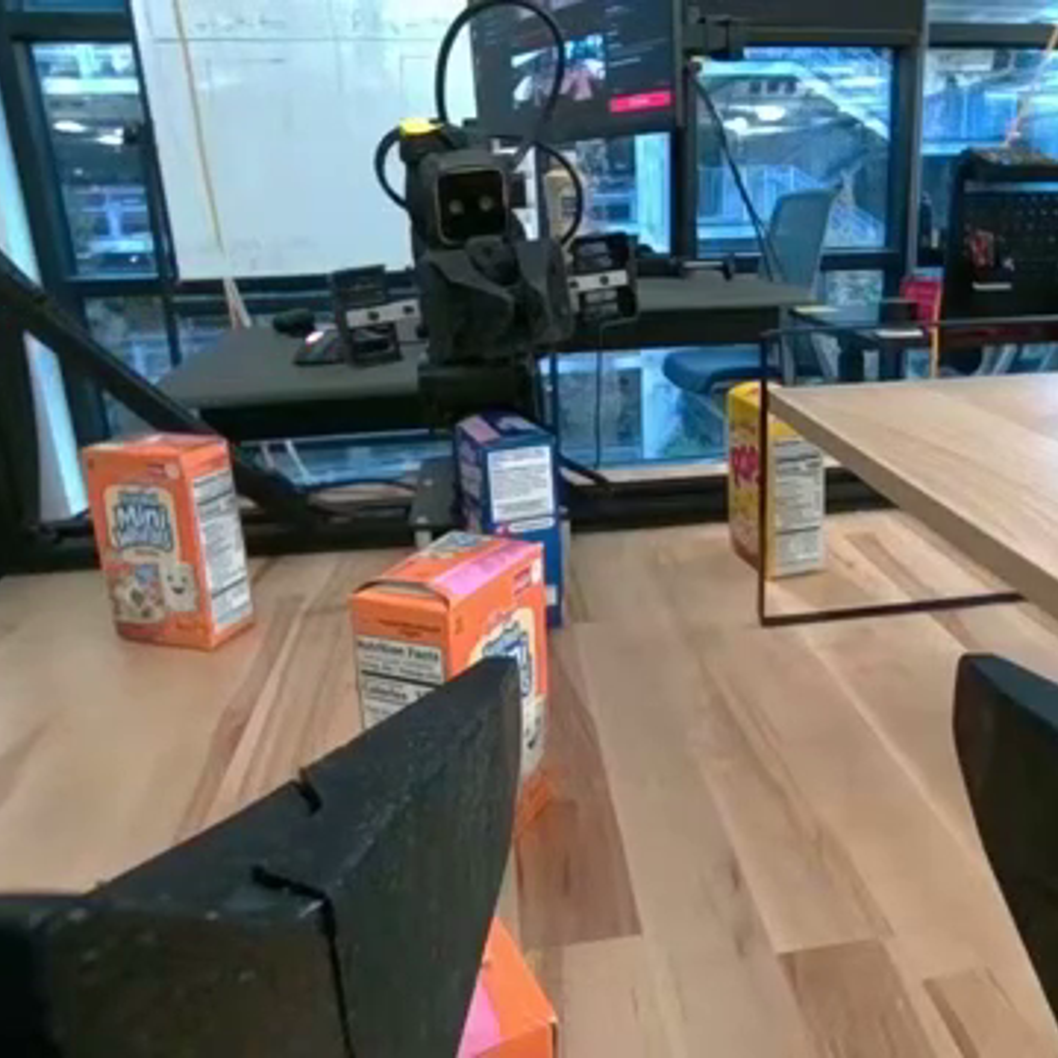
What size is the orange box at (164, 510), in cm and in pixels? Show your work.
Real size ≈ 12.6 cm
Opposite edges: (151, 435), (188, 643)
Size in pixels = √((188 - 151)² + (643 - 435)²) = 211 px
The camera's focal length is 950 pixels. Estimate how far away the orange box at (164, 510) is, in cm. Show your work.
Distance from the camera = focal length × real size / size in pixels = 950 × 12.6 / 211 = 56.7 cm
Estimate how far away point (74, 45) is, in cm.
310.8
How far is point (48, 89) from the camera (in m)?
3.142
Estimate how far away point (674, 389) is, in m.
3.566
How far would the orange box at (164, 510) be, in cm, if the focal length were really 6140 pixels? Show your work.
Distance from the camera = focal length × real size / size in pixels = 6140 × 12.6 / 211 = 366.7 cm
